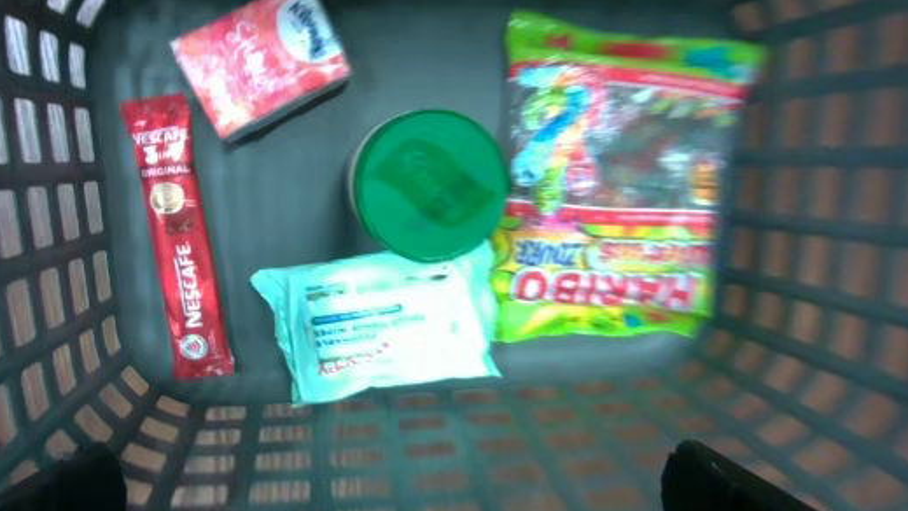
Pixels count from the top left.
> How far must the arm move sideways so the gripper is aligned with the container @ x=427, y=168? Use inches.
Right 0.5 in
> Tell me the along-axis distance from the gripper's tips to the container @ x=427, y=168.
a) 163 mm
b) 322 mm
a)
